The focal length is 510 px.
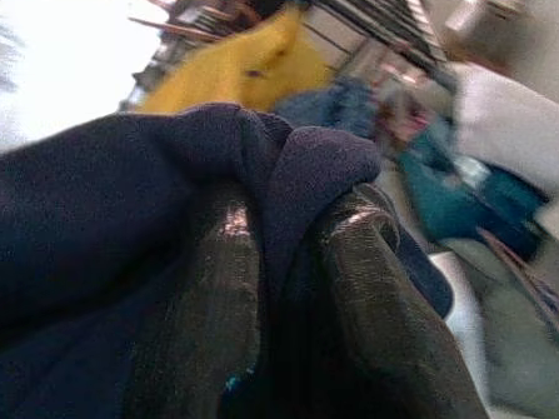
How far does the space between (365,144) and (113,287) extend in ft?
0.173

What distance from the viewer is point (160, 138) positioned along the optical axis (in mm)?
90

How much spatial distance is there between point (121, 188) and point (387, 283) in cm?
5.0

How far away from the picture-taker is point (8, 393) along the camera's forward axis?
91 mm

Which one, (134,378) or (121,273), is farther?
(121,273)

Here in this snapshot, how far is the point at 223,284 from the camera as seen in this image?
6.1 centimetres

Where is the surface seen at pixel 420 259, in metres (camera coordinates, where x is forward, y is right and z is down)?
(0.099, 0.026, 0.009)

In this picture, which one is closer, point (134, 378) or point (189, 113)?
point (134, 378)

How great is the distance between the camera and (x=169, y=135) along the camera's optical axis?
9.0 centimetres

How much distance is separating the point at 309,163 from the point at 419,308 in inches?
1.10

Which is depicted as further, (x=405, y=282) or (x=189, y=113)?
(x=189, y=113)

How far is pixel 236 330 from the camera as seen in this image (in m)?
0.059

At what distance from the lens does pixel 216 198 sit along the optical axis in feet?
0.263

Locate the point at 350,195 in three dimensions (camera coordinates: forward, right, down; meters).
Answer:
(0.079, 0.011, -0.002)

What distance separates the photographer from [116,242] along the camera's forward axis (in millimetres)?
90

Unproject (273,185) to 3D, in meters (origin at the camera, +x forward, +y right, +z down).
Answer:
(0.079, -0.001, -0.004)

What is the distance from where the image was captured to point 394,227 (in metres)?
0.080

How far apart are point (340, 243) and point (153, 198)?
0.038 metres

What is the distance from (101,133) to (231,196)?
0.095 ft

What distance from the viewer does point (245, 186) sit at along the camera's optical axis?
3.29 inches
